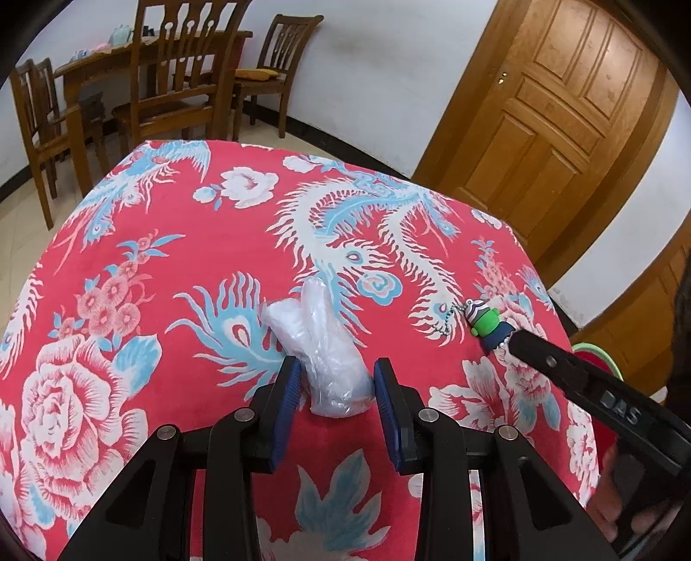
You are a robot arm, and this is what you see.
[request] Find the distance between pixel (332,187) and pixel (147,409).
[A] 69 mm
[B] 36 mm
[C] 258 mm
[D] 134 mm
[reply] C
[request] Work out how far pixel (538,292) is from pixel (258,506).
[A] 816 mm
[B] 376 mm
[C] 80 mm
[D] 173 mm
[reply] B
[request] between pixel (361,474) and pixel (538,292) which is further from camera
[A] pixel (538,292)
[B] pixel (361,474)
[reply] A
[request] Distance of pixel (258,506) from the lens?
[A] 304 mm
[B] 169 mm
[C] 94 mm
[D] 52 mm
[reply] C
